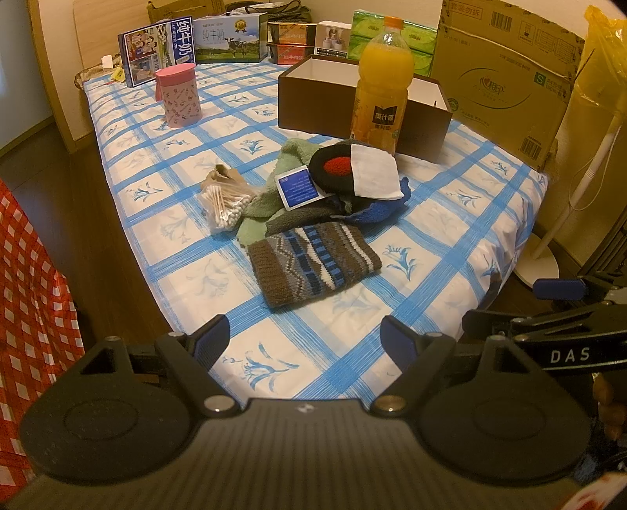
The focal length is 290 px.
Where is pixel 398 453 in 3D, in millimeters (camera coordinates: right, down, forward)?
(18, 39, 43)

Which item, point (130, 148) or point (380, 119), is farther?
point (130, 148)

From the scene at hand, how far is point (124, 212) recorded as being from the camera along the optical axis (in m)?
0.41

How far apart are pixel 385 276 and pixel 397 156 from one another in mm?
300

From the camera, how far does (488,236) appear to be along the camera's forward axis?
16.07 inches

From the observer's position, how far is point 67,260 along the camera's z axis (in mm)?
914

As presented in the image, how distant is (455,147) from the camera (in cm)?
60.1

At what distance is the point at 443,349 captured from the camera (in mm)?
83

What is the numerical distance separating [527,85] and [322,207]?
638 mm

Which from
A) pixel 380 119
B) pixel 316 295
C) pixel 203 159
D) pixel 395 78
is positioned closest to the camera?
pixel 316 295

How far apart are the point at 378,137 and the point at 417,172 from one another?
0.398 feet

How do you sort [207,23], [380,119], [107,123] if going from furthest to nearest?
[207,23]
[107,123]
[380,119]

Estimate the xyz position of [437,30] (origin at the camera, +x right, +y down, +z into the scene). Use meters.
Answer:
(0.370, -0.609, 0.586)

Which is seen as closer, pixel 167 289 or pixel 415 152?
pixel 167 289

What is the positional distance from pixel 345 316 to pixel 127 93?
1016 millimetres

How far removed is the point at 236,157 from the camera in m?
0.51

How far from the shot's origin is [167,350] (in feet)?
0.27

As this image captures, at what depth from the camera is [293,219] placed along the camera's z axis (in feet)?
1.20

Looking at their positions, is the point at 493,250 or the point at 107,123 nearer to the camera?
the point at 493,250

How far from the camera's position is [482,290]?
0.36 metres

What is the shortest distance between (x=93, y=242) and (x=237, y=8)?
4.959ft

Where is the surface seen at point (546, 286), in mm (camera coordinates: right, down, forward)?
(213, 34, 191)

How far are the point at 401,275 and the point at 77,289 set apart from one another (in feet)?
3.55
